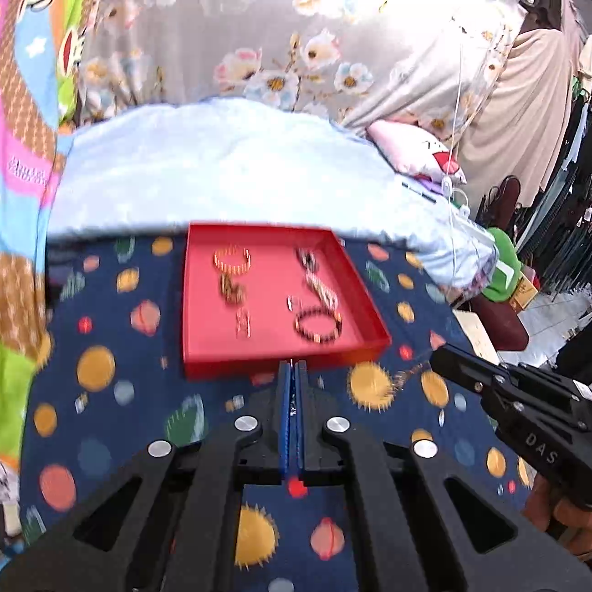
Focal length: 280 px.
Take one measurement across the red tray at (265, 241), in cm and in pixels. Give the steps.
Physical span ≈ 25.8 cm
Edges: (183, 301), (372, 301)
Span in the image = 372 - 183 = 189 px
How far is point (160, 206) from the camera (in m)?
0.43
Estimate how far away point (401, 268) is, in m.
0.54
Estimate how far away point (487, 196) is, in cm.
104.4
